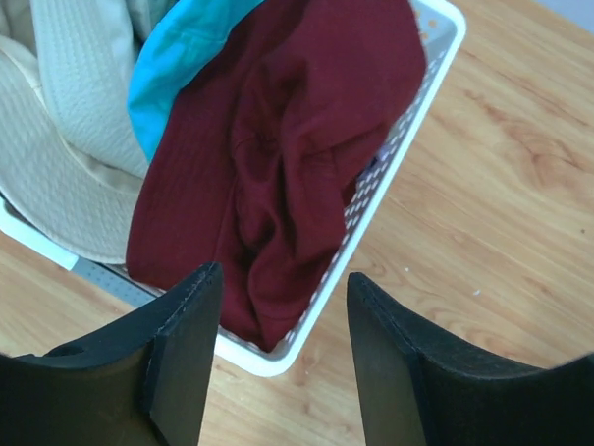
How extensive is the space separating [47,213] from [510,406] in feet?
0.820

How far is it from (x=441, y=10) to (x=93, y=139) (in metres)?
0.260

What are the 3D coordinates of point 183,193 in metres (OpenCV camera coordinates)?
(-0.064, -0.017, 0.238)

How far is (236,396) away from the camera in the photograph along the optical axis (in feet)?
1.072

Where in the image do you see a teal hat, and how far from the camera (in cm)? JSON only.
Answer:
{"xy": [188, 55], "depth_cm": 21.9}

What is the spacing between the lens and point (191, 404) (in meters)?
0.105

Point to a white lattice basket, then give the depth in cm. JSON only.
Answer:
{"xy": [296, 349], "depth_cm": 25.7}

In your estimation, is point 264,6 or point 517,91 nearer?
point 264,6

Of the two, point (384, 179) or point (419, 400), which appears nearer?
point (419, 400)

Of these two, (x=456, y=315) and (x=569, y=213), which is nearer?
(x=456, y=315)

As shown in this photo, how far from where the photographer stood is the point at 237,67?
25.3 centimetres

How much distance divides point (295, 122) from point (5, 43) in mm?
173

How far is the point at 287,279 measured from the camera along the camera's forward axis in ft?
0.875

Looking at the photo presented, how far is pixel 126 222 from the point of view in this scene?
268 mm

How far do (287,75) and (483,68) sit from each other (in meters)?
0.268

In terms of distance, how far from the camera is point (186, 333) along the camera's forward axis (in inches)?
3.83

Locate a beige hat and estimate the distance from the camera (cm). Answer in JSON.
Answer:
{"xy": [50, 124], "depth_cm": 24.9}

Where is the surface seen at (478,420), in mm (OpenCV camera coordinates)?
(23, 25, 53)

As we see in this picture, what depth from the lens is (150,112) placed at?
222 millimetres

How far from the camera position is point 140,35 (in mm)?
227

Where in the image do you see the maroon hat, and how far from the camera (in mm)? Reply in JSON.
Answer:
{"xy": [285, 153], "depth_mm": 219}
